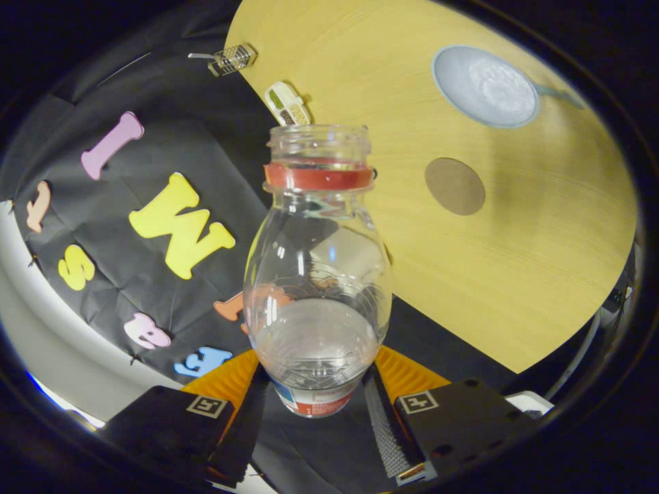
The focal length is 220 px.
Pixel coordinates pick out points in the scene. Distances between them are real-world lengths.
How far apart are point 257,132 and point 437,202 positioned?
24.89 inches

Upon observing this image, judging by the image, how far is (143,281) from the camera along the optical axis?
601 millimetres

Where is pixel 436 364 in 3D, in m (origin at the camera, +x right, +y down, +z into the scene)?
(0.472, 0.571, 0.732)

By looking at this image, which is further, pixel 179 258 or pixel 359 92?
pixel 179 258

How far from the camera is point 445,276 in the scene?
423mm

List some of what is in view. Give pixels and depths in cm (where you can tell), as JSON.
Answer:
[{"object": "worktop", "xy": [519, 274]}, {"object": "bottle", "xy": [316, 274], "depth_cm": 7.2}, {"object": "cup", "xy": [485, 86]}]

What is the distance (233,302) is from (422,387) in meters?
0.818

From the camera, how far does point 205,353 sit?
0.768 meters

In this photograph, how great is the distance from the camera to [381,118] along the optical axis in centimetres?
26.6

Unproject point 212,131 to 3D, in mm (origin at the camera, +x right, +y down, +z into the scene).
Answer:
(-377, -446, 557)

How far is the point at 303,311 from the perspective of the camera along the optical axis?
0.075 m

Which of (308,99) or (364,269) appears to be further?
(308,99)

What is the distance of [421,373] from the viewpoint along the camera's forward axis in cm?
8.7

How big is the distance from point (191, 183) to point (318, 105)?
0.498 metres

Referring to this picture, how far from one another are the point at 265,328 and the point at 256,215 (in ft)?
2.229

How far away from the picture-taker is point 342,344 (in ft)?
0.262

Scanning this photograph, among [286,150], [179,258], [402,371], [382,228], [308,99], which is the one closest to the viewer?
[286,150]

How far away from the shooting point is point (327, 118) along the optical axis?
0.354m
